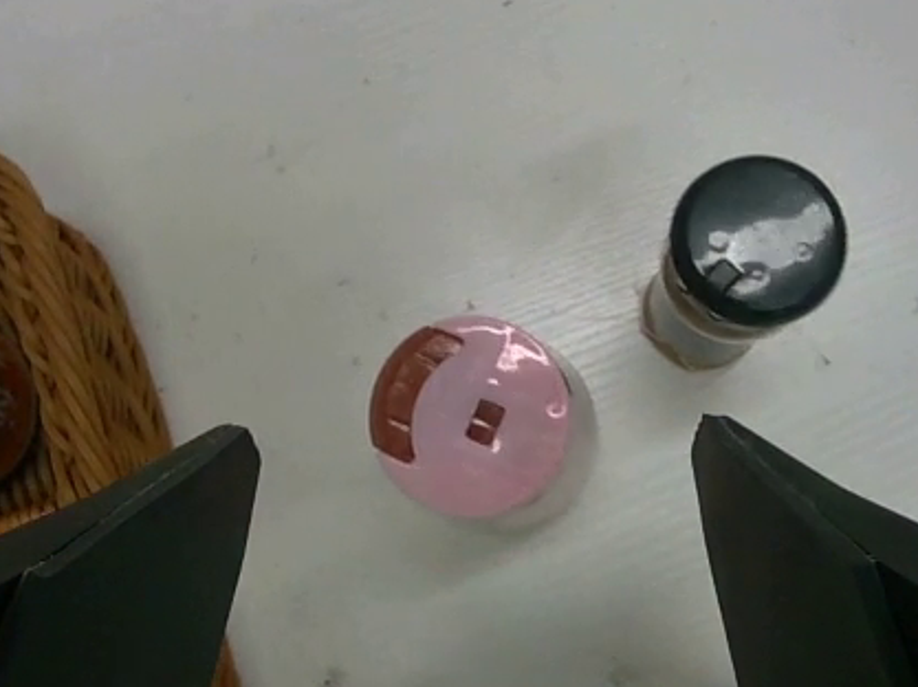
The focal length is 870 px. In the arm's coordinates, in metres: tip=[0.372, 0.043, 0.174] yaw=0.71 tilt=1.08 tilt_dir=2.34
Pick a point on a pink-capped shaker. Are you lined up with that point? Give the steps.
Pink-capped shaker: pixel (476, 417)
Going straight down, the gripper lands at: (502, 457)
Offset right in the picture ≈ -0.005 m
Offset up in the picture ≈ 0.010 m
Picture right, in the arm's axes = (cos(yaw), sin(yaw)) = (cos(0.71), sin(0.71)) = (0.758, 0.652)
Picture up, in the arm's axes = (-sin(yaw), cos(yaw)) = (-0.652, 0.758)
Move = offset right × picture right + offset up × picture up = -0.005 × (0.758, 0.652) + 0.010 × (-0.652, 0.758) = (-0.010, 0.004) m
New position = tip + move = (0.372, 0.043) + (-0.010, 0.004) = (0.362, 0.047) m
Length of the move = √((-0.010)² + 0.004²) = 0.011 m
Lined up (within 0.02 m)? 0.011 < 0.02, so yes
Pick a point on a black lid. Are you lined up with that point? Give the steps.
Black lid: pixel (745, 256)
Going straight down, the gripper lands at: (502, 457)
Offset right in the picture ≈ 0.058 m
Offset up in the picture ≈ 0.045 m
Picture right, in the arm's axes = (cos(yaw), sin(yaw)) = (cos(0.71), sin(0.71)) = (0.758, 0.652)
Picture up, in the arm's axes = (-sin(yaw), cos(yaw)) = (-0.652, 0.758)
Move = offset right × picture right + offset up × picture up = 0.058 × (0.758, 0.652) + 0.045 × (-0.652, 0.758) = (0.015, 0.072) m
New position = tip + move = (0.372, 0.043) + (0.015, 0.072) = (0.387, 0.115) m
Length of the move = √(0.015² + 0.072²) = 0.074 m
Lined up (within 0.02 m)? 0.074 ≥ 0.02, so no
